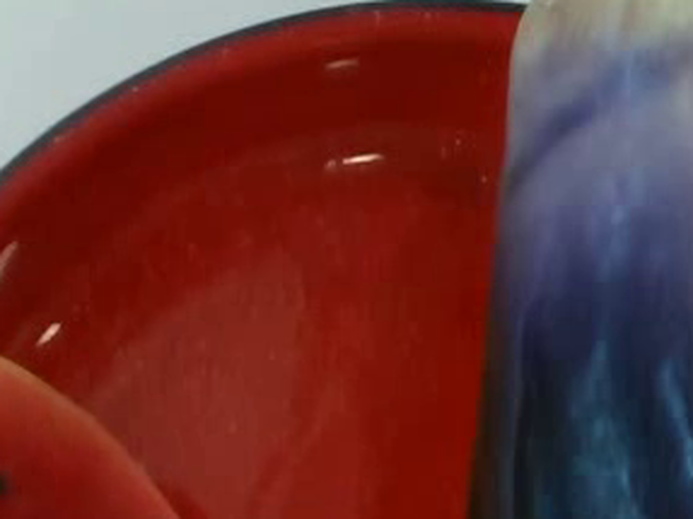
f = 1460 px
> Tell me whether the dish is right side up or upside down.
The dish is right side up, with its inside facing the camera.
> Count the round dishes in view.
There is one round dish in view.
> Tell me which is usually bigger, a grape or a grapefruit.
A grapefruit is usually much bigger than a grape.
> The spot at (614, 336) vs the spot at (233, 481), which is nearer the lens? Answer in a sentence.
From the camera's viewpoint, the closer of the spot at (614, 336) and the spot at (233, 481) is the spot at (614, 336).
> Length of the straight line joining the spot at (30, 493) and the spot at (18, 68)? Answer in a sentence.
The segment joining the spot at (30, 493) and the spot at (18, 68) has a length of 138 mm.
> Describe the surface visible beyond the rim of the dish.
A plain, pale whitish surface.
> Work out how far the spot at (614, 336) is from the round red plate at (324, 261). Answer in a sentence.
A straight line from the spot at (614, 336) to the round red plate at (324, 261) would be 185 mm long.
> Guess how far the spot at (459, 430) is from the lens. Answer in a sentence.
From the look of it, the spot at (459, 430) is 320 mm from the camera.
